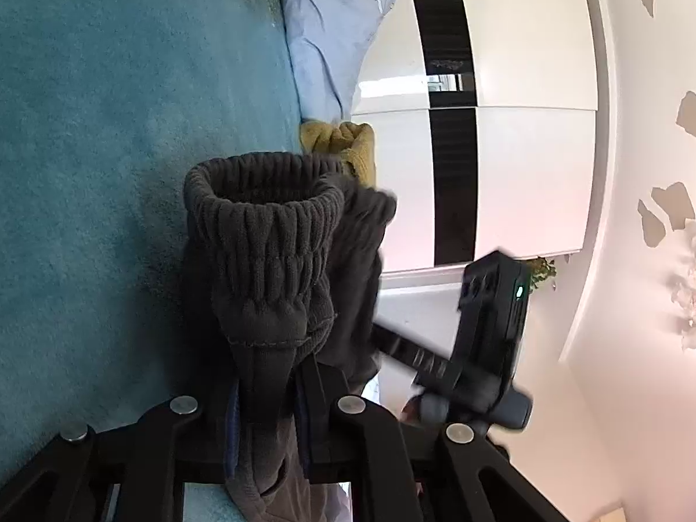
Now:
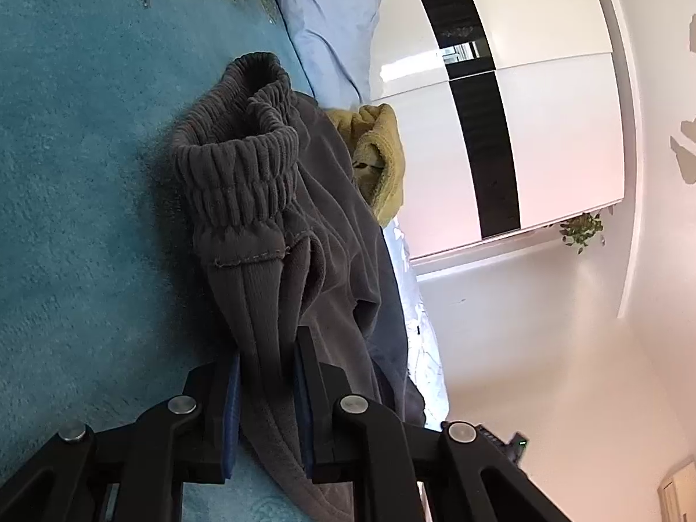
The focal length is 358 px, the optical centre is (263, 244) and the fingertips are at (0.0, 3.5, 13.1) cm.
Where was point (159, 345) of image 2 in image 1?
[151, 349]
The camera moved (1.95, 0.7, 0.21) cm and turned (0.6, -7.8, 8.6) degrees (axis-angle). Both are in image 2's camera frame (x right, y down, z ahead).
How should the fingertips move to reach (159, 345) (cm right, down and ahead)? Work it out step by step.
Match in image 1: (151, 349)
Lens distortion: small
With the camera's turn undone = (151, 349) rotated by (-0.6, 7.8, -8.6) degrees = (219, 362)
Shift in x = 219 - 159 = 60 px
Pixels from centre = 219 - 263 = -44 px
Depth = (focal length * move right - pixels from centre * move ahead) / shift = (358 * 1.95 - (-44) * 0.21) / 60 = (698.1 - (-9.24)) / 60 = 707.34 / 60 = 11.8 cm
Right of the camera ~ -3.6 cm
Down from the camera ~ 3.5 cm
Offset = (right, down, depth) - fingertips = (-3.6, 3.5, 11.8) - (0.0, 3.5, 13.1) = (-3.6, 0.0, -1.3) cm
Would the fingertips close on that exact spot? maybe
